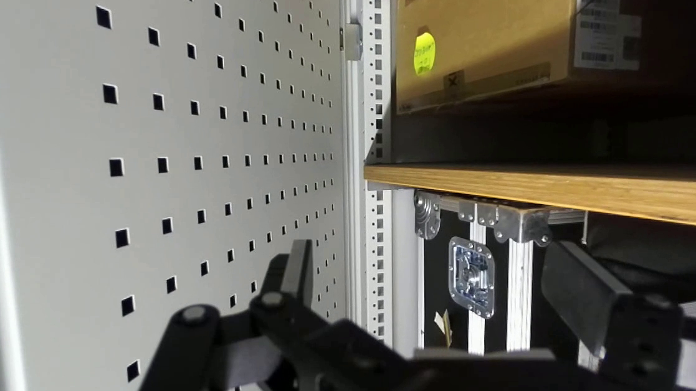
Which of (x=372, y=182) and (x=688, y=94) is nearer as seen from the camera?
(x=688, y=94)

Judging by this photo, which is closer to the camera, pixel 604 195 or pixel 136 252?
pixel 136 252

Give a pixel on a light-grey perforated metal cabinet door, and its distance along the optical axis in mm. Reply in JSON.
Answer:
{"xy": [217, 159], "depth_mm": 323}

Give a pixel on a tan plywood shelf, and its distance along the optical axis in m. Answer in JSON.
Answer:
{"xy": [549, 187], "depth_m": 0.337}

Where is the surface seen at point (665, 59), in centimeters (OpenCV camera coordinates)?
(31.9, -13.7, 43.6)

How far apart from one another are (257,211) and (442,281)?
15.56 inches

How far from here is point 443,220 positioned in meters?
0.680

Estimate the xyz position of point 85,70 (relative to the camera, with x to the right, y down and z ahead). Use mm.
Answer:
(-125, -60, 203)

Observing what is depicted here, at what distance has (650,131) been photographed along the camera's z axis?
0.831m

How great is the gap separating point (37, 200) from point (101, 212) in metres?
0.035

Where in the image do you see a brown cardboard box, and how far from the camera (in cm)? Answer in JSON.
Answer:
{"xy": [493, 41], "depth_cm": 49.5}

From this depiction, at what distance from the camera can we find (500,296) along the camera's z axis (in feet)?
1.828

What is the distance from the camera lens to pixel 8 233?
0.547ft

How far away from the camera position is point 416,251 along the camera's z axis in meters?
0.781

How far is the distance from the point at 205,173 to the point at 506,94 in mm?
349

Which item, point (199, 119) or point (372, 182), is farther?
point (372, 182)

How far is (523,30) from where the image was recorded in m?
0.450

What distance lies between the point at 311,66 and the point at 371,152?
9.31 inches

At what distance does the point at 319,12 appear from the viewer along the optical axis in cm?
58.0

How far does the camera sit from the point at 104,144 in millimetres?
215
